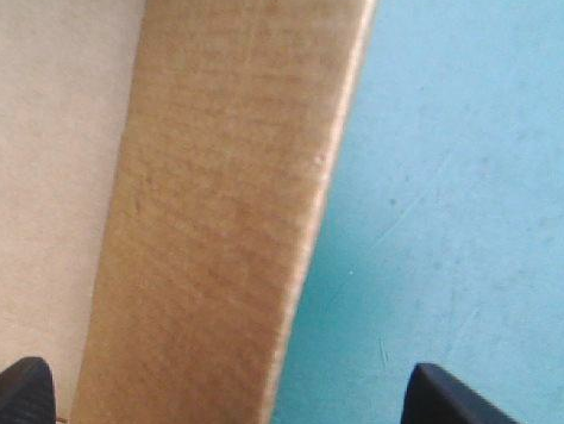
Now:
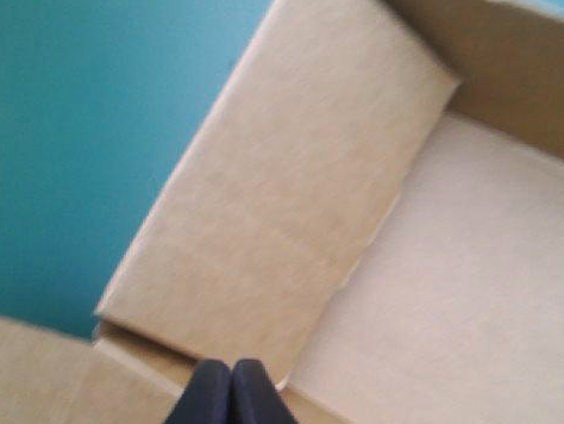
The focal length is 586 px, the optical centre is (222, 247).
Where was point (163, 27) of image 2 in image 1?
out of view
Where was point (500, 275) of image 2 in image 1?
out of view
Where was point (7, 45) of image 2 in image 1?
out of view
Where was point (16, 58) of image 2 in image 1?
out of view
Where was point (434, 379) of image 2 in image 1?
out of view
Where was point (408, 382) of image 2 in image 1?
out of view
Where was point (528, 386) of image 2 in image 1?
out of view
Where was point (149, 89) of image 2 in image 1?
out of view
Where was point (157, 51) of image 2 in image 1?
out of view
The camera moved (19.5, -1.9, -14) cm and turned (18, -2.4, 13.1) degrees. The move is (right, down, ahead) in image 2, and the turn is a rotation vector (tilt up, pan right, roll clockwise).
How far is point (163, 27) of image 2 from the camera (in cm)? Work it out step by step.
Match in image 1: out of view, so can't triangulate
Depth ≈ 37.1 cm
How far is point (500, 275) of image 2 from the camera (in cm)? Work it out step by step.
Match in image 1: out of view, so can't triangulate
Depth ≈ 30.8 cm
